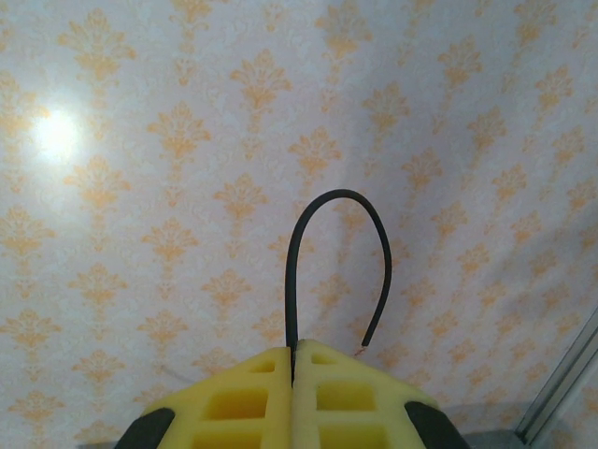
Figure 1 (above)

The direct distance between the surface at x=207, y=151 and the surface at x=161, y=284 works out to 16.6 centimeters.
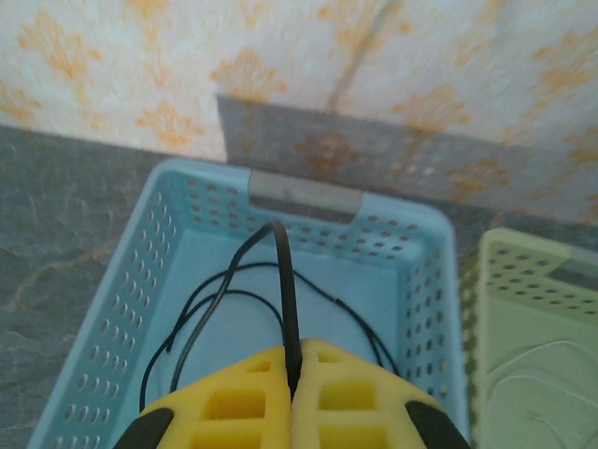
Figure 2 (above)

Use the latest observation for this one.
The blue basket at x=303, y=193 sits 25.6 centimeters from the camera.
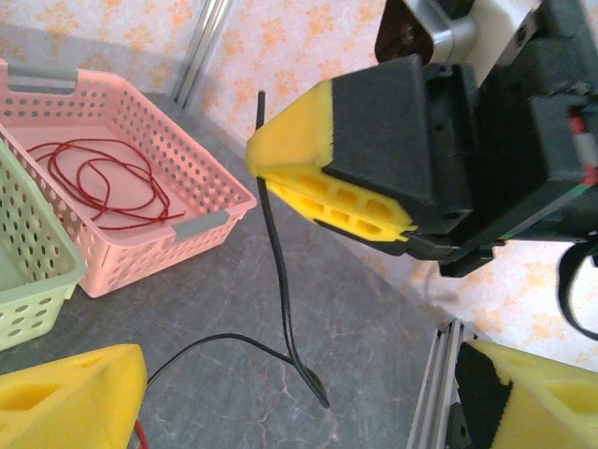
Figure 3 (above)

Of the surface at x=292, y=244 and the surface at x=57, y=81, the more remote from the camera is the surface at x=292, y=244.
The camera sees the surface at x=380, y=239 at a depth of 14.2 centimeters.
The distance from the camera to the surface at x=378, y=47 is 18.4 centimeters.
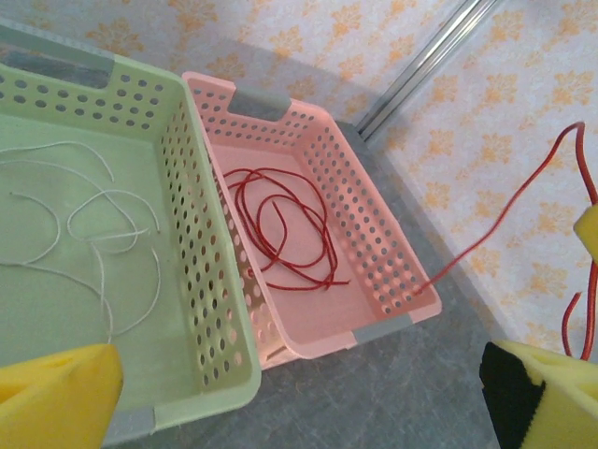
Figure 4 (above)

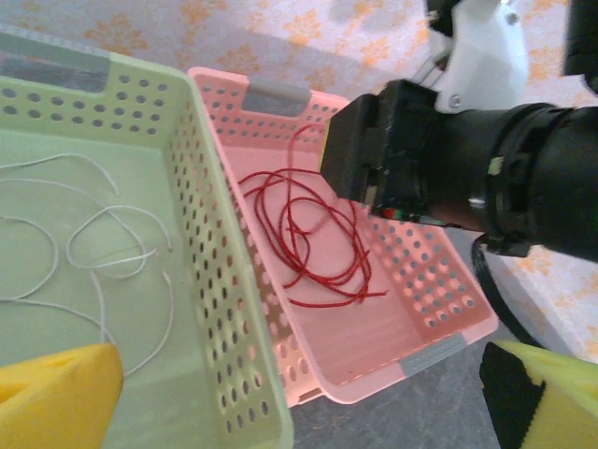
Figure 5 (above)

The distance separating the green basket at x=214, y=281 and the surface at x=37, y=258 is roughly 11.9 centimeters.
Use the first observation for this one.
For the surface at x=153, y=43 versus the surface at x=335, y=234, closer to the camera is the surface at x=153, y=43.
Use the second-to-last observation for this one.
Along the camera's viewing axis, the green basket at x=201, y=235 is 29.7 centimeters out.
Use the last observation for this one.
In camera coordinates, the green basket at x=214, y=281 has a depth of 25.1 centimeters.
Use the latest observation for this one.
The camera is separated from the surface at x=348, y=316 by 34.7 centimeters.
